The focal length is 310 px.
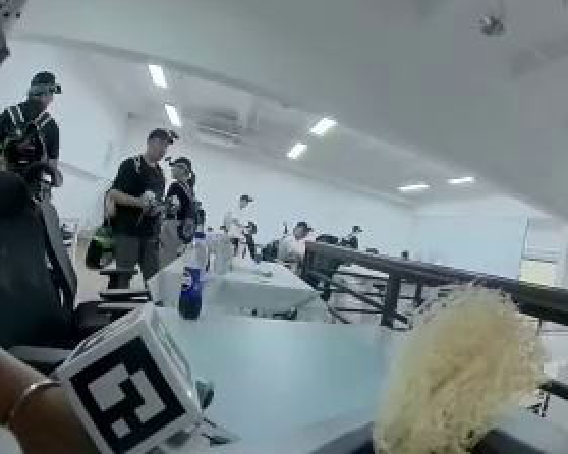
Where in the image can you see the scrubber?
(457, 379)

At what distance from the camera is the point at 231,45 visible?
2.686 meters

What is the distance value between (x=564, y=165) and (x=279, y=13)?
14.495 ft

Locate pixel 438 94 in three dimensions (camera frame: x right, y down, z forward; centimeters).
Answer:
(157.9, -153.5, 302.3)

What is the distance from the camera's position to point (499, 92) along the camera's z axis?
309.3 centimetres

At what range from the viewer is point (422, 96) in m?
3.012

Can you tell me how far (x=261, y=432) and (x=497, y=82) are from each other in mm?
4285

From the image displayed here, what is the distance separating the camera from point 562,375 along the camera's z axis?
479.5cm

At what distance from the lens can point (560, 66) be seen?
97.00 inches

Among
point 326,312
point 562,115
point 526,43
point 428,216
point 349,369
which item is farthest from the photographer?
point 428,216

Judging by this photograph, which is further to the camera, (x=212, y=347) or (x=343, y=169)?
(x=343, y=169)

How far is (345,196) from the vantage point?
6.833 m

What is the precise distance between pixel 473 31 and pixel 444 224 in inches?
157.07

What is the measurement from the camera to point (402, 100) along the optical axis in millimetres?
2995

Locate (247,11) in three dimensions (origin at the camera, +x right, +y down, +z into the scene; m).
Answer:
(-0.457, -1.873, 2.655)

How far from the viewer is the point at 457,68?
299.0 cm

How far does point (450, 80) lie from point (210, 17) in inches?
98.57

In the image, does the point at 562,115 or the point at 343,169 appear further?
the point at 343,169
